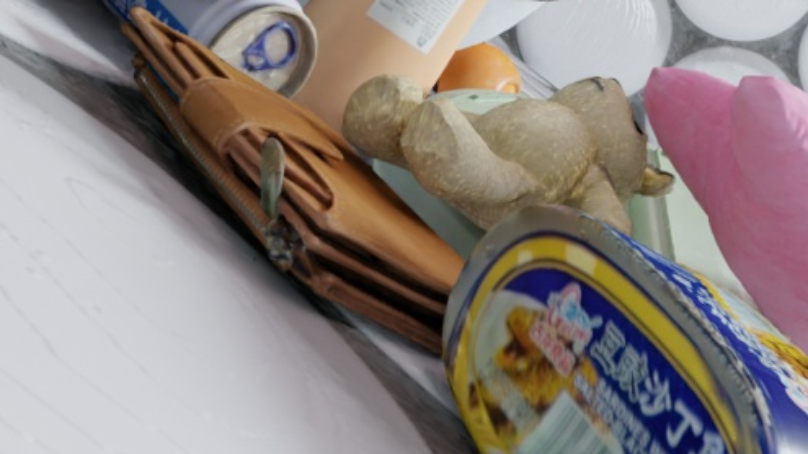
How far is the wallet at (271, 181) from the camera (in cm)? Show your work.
Endpoints: (123, 21), (440, 338)
Actual size ~ 14.3 cm
Size in pixels = sqrt((440 - 123)**2 + (338 - 21)**2) = 448 px
Focal length ~ 1500 px
Depth = focal length * actual size / size in pixels = 1500 * 14.3 / 448 = 47.9 cm
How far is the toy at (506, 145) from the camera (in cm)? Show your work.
Endpoints: (342, 136), (648, 138)
Actual size ~ 11.2 cm
Size in pixels = sqrt((648 - 342)**2 + (138 - 136)**2) = 306 px
Depth = focal length * actual size / size in pixels = 1500 * 11.2 / 306 = 54.9 cm
